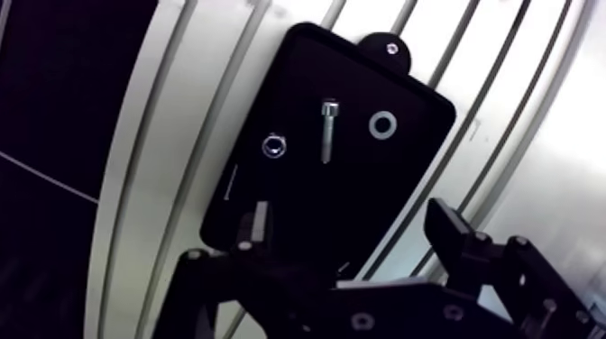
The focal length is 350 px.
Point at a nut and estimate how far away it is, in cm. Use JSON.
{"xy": [273, 145], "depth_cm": 26.6}
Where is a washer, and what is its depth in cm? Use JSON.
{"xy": [382, 124], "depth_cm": 26.7}
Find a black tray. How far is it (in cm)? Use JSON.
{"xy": [379, 180], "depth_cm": 28.5}
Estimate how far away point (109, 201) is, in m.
0.29
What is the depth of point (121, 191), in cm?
28.7
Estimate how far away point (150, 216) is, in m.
0.30
